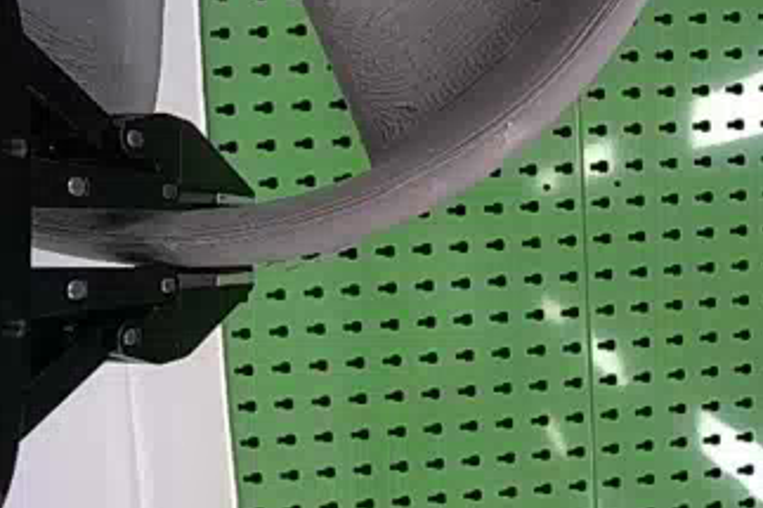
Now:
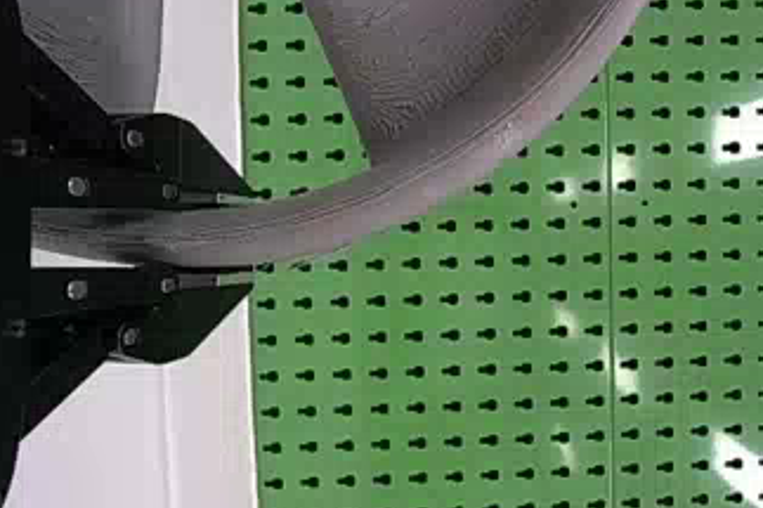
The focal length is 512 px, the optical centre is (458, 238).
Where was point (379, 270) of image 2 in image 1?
[352, 259]
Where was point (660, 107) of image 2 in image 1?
[630, 87]
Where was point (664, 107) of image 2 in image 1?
[635, 87]
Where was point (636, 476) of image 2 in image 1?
[616, 455]
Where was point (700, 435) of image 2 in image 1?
[678, 413]
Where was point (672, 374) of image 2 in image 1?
[649, 353]
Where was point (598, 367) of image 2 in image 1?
[576, 349]
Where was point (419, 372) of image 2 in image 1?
[396, 360]
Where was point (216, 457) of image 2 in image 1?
[191, 453]
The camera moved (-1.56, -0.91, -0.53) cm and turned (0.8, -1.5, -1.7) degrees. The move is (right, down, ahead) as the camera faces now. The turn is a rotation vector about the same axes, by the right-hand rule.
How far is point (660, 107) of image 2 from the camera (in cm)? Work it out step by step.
Same point in image 1: (630, 87)
Lens distortion: small
Without the rotation = (630, 87) rotated by (-0.8, 1.5, 1.7) degrees = (649, 99)
Parallax in x = 649 - 660 = -11 px
Pixels from centre = 649 - 458 = 191 px
Depth = (focal length * move right - pixels from centre * move ahead) / parallax = (512 * (-1.56) - 191 * (-0.53)) / (-11) = (-798.72 - (-101.23)) / (-11) = -697.49 / (-11) = 63.4 cm
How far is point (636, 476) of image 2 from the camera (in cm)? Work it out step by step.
Same point in image 1: (616, 455)
Lens distortion: small
Without the rotation = (616, 455) rotated by (-0.8, 1.5, 1.7) degrees = (625, 470)
Parallax in x = 625 - 636 = -11 px
Pixels from centre = 625 - 458 = 167 px
Depth = (focal length * move right - pixels from centre * move ahead) / parallax = (512 * (-1.56) - 167 * (-0.53)) / (-11) = (-798.72 - (-88.51)) / (-11) = -710.21 / (-11) = 64.6 cm
